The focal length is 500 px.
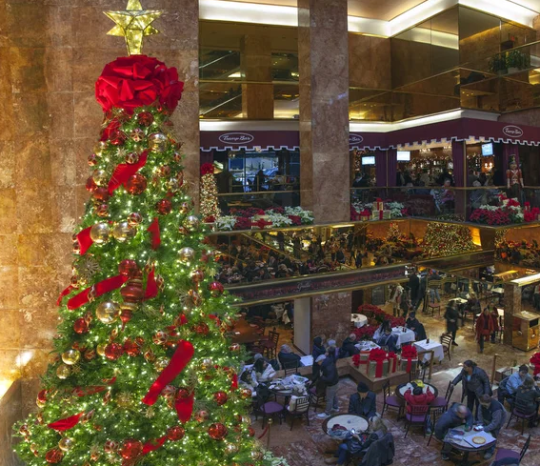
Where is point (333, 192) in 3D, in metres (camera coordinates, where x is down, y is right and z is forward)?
(-1.15, 1.79, 14.03)

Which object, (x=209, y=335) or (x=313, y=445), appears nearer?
(x=209, y=335)

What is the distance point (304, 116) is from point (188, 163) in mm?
7111

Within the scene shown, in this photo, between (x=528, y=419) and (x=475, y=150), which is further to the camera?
(x=475, y=150)

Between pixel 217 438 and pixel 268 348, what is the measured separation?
29.0 ft

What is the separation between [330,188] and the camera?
13989 millimetres

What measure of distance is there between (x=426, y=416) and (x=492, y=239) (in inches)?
364

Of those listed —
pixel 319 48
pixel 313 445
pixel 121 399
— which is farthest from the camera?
pixel 319 48

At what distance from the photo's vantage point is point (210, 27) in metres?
18.3

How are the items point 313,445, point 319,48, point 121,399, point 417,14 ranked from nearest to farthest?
point 121,399 < point 313,445 < point 319,48 < point 417,14

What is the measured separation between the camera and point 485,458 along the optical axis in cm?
855

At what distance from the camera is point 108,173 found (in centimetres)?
424

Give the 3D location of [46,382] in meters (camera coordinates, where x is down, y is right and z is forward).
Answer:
(1.34, -2.01, 4.52)

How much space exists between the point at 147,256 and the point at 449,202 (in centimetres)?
1426

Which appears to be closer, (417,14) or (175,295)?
(175,295)

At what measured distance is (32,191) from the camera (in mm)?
6874

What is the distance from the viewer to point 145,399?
3990mm

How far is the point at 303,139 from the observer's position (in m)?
14.1

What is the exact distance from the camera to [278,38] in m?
19.1

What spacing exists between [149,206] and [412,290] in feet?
41.4

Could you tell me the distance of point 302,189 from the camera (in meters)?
14.2

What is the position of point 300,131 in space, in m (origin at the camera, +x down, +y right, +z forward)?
(-2.90, 0.87, 14.26)

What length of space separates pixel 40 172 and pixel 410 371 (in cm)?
886
